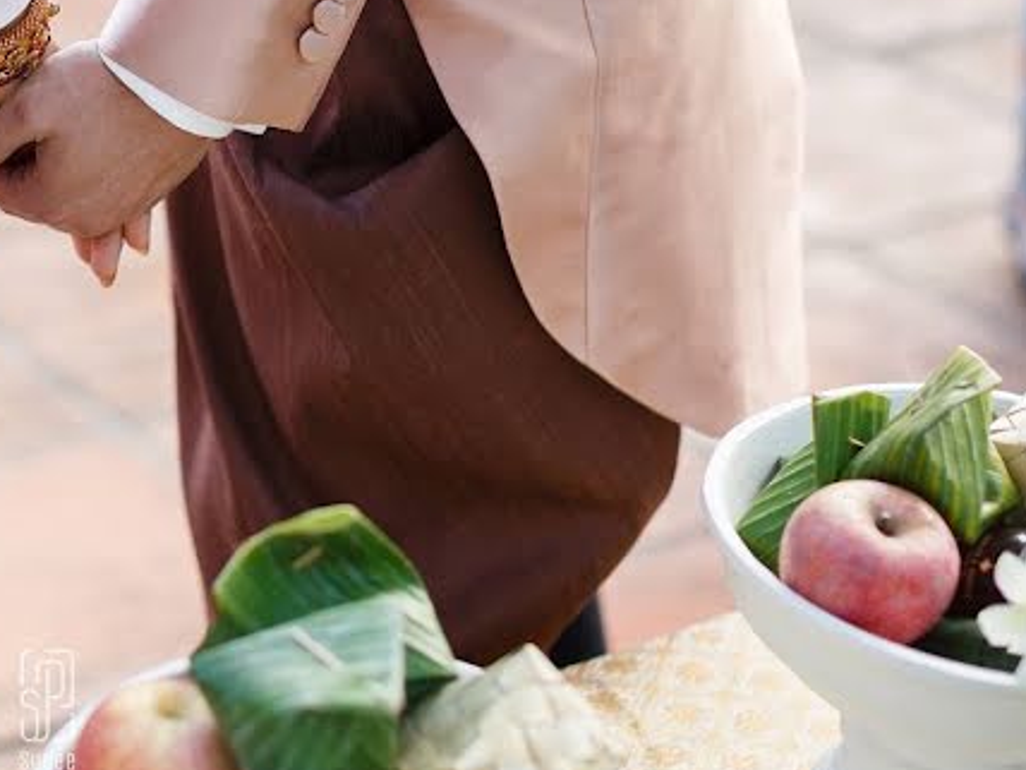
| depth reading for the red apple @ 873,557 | 1.71 meters |
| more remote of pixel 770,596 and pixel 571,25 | pixel 571,25 |
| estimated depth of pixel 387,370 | 2.22 meters |
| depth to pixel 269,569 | 1.69 meters |
